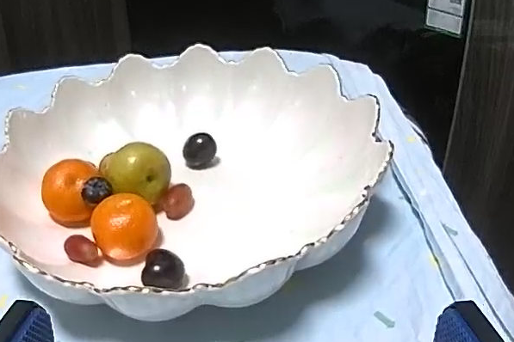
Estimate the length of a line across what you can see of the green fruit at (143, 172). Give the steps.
True size ≈ 5.2 cm
Opposite edges: (103, 157), (171, 183)
Size in the image = sqrt((171 - 103)^2 + (183 - 157)^2) = 73 px
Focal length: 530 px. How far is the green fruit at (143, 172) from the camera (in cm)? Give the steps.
Depth = focal length * true size / size in the image = 530 * 5.2 / 73 = 37.8 cm
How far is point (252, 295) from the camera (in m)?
0.263
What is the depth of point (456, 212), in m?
0.358
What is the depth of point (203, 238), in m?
0.354
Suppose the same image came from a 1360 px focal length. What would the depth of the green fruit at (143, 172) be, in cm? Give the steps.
Depth = focal length * true size / size in the image = 1360 * 5.2 / 73 = 96.9 cm
